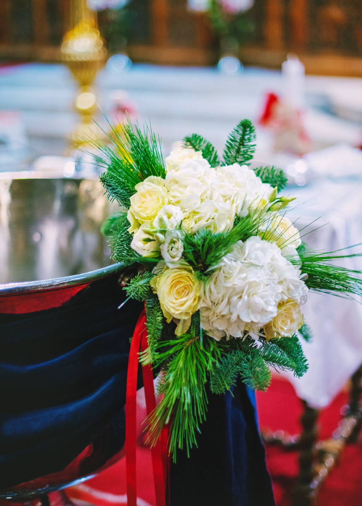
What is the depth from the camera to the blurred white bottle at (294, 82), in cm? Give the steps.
Edge pixels: (293, 54), (293, 107)
Real size across the view ≈ 18.5 cm
Size in pixels = 107 - 54 = 53 px
Focal length ≈ 460 px
Distance = focal length * real size / size in pixels = 460 * 18.5 / 53 = 160.6 cm
